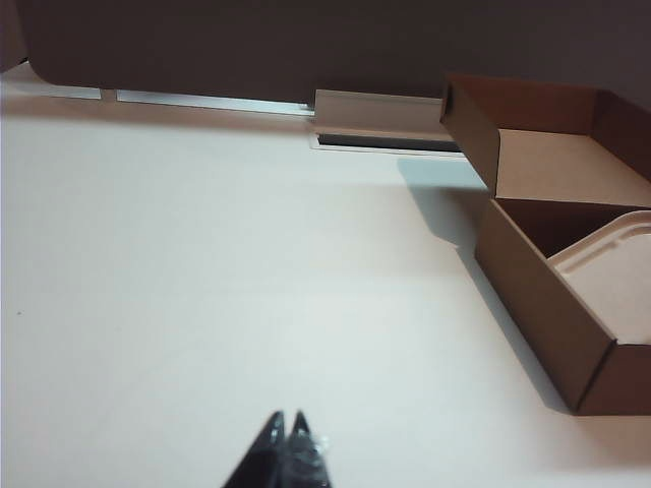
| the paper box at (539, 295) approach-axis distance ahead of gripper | 8.4 inches. |
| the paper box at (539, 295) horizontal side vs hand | Right. |
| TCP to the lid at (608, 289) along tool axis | 9.8 inches. |
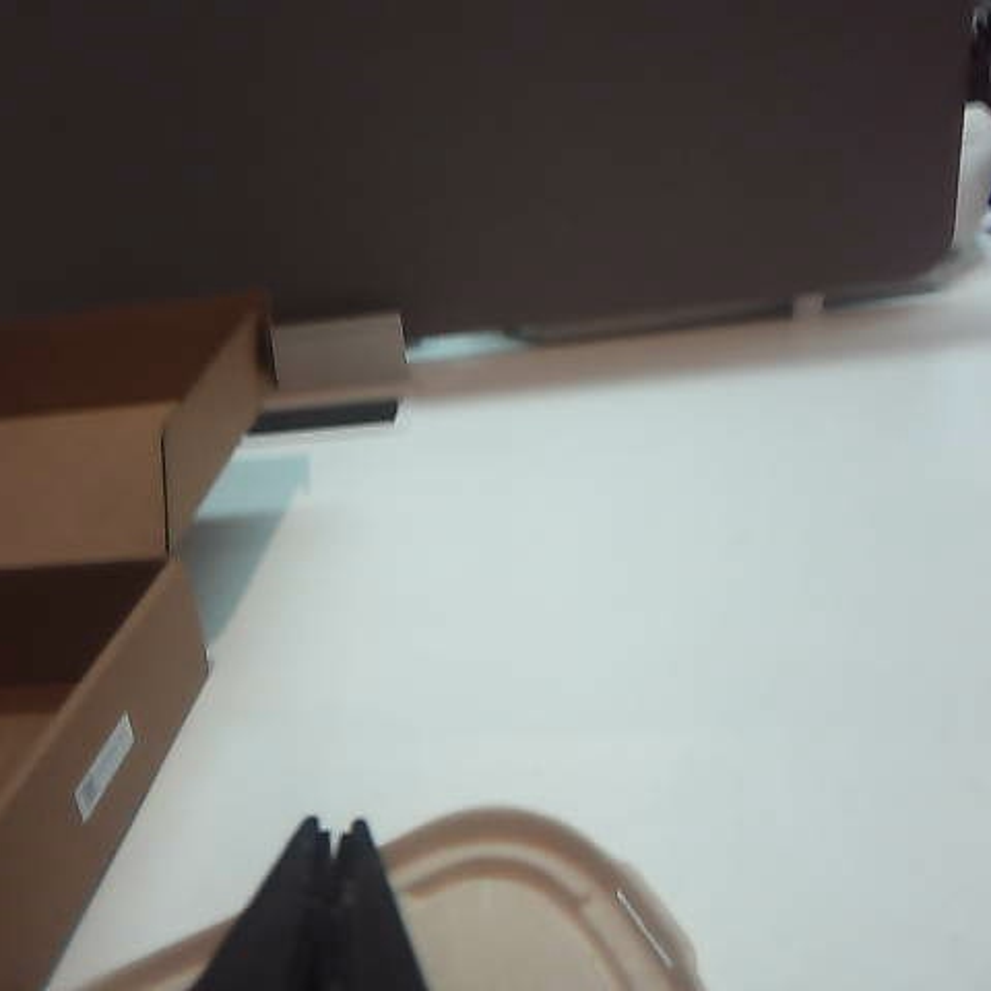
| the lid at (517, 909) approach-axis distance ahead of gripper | 4.6 inches. |
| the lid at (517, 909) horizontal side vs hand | Right. |
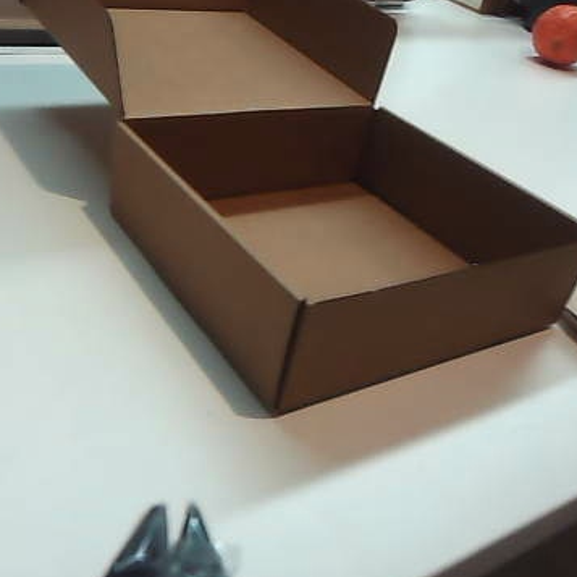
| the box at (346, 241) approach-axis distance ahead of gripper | 13.6 inches. |
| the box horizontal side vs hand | Right. |
